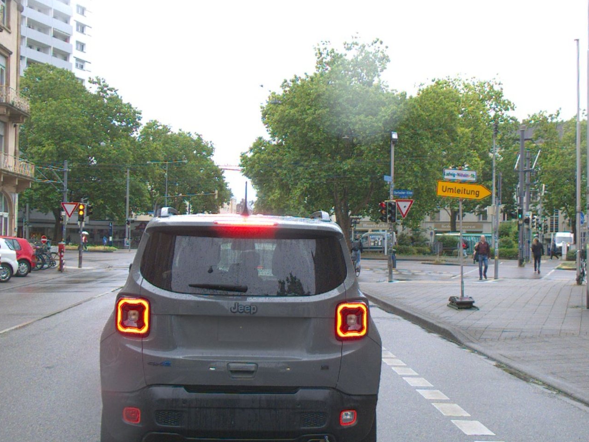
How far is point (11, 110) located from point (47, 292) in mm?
23073

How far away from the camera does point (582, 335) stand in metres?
11.8

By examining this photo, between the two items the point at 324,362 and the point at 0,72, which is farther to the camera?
the point at 0,72

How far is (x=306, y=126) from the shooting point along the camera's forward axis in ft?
233

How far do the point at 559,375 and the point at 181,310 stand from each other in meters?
5.94

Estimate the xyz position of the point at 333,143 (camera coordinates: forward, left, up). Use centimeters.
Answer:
(7498, -391, 740)

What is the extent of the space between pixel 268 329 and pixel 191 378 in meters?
0.52

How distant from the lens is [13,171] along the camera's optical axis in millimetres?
41706

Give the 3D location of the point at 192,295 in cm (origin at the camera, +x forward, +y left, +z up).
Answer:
(433, 59, -41)

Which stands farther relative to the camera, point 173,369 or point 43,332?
point 43,332

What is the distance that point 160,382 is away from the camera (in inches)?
169

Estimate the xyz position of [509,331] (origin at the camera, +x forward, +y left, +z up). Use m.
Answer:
(12.53, -3.60, -1.75)

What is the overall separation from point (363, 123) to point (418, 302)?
5273 centimetres

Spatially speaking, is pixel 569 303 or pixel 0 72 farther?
pixel 0 72

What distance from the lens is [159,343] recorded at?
434cm

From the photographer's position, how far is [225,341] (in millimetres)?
4308

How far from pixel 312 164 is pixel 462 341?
60.1 metres

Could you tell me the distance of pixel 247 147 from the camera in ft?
253

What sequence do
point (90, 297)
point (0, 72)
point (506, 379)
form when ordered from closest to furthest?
point (506, 379), point (90, 297), point (0, 72)

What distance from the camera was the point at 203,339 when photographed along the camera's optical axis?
4.15m

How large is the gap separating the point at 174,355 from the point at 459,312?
39.2 ft

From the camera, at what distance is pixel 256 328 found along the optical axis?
437 cm

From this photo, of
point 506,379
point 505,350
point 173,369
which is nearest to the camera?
point 173,369
